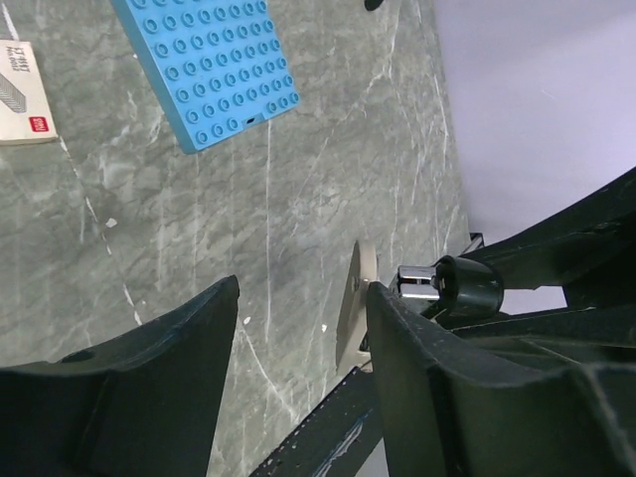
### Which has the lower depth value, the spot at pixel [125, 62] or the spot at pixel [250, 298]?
The spot at pixel [125, 62]

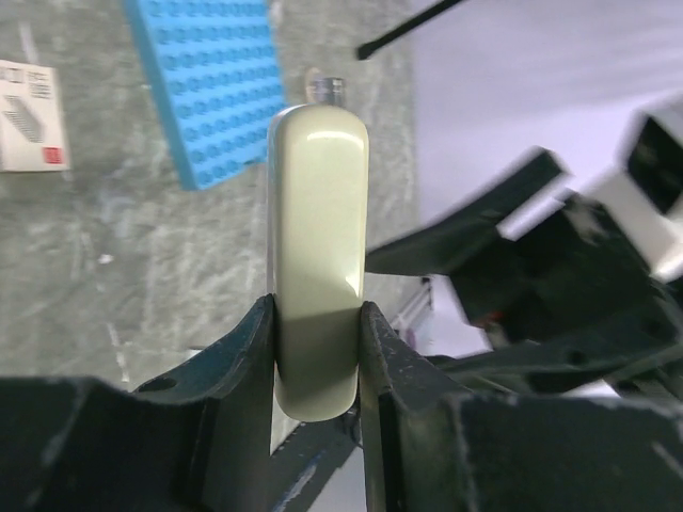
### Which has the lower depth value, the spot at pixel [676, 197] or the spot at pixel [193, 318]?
The spot at pixel [676, 197]

